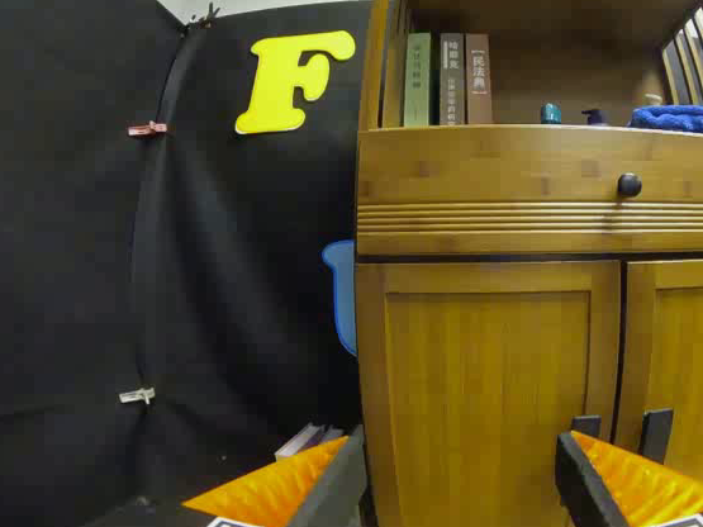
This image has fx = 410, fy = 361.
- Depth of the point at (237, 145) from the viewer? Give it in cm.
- It's about 93.2 centimetres away.
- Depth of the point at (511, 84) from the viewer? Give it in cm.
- It's about 73.4 centimetres away.
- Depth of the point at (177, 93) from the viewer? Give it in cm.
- It's about 95.2 centimetres away.
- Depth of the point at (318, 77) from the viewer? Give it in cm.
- It's about 90.5 centimetres away.
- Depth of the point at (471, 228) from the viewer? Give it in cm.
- It's about 39.1 centimetres away.
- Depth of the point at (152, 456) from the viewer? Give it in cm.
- It's about 86.3 centimetres away.
